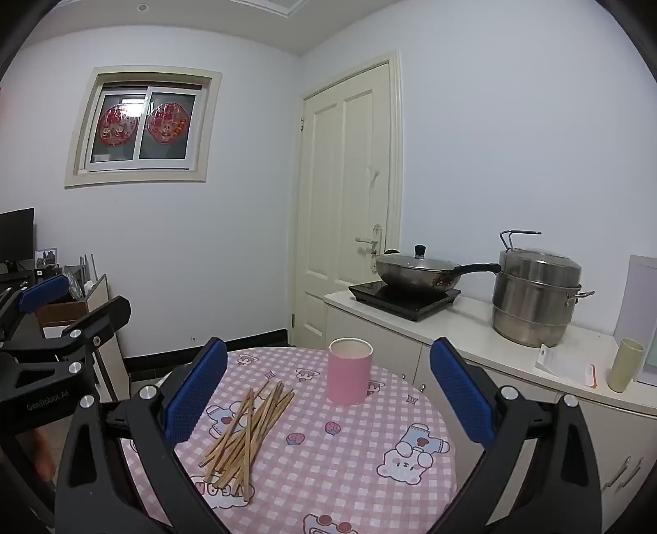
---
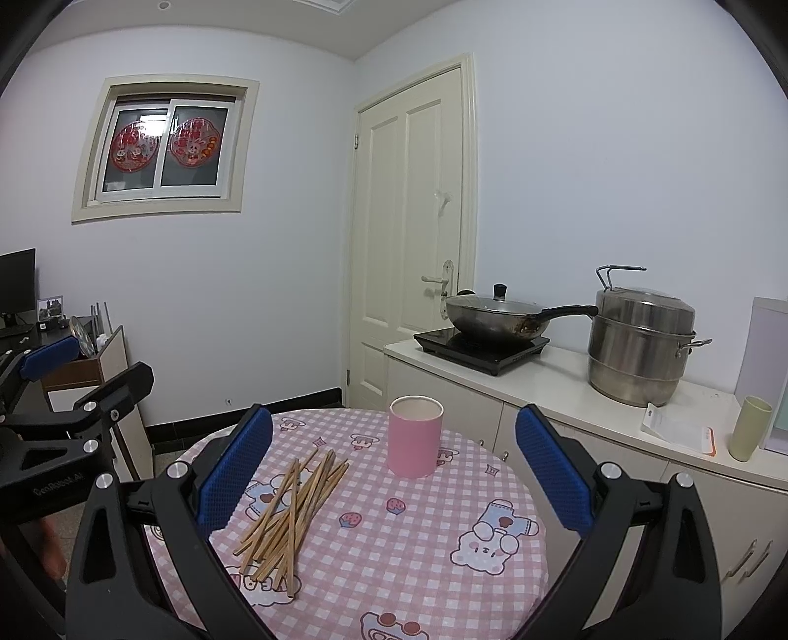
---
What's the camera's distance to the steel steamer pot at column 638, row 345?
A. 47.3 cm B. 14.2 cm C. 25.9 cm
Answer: A. 47.3 cm
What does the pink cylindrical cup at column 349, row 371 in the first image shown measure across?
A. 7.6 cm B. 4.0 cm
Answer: A. 7.6 cm
